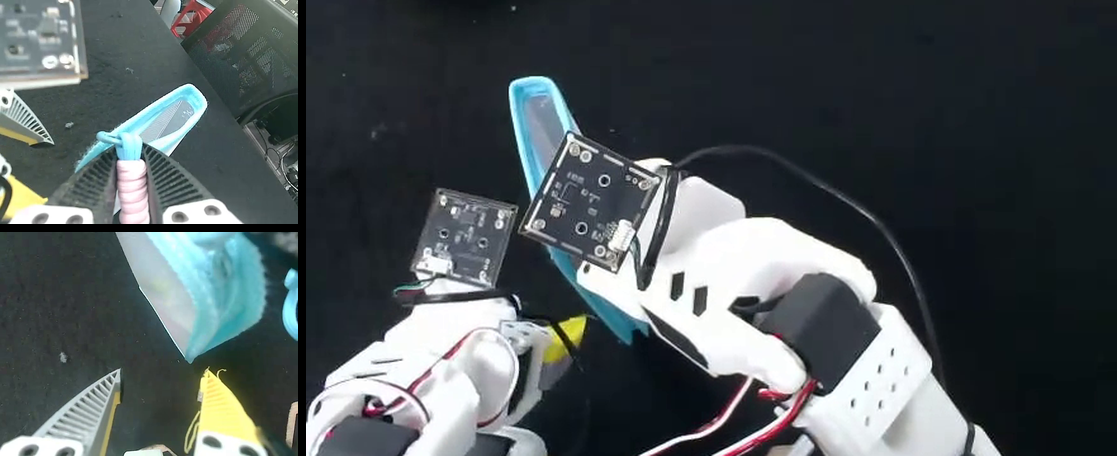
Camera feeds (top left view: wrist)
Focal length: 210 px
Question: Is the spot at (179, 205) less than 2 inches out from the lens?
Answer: No

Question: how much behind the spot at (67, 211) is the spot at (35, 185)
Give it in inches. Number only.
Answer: 8.4

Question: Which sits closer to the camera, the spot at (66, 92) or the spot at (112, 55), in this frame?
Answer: spot at (66, 92)

